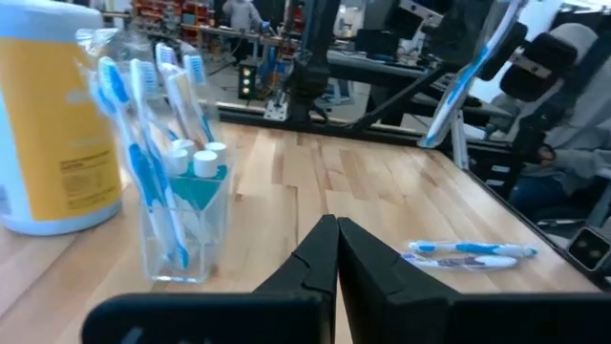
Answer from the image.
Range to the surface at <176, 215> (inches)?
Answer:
I'd estimate 10.5 inches.
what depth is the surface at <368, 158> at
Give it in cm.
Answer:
That's 63.1 centimetres.
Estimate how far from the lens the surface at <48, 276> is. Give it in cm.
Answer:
About 26.0 centimetres.
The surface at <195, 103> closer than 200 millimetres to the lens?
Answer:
no
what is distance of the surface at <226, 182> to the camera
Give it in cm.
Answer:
Close to 32.1 centimetres.
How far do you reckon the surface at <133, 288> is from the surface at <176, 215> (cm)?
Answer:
Estimated: 7.1 centimetres.
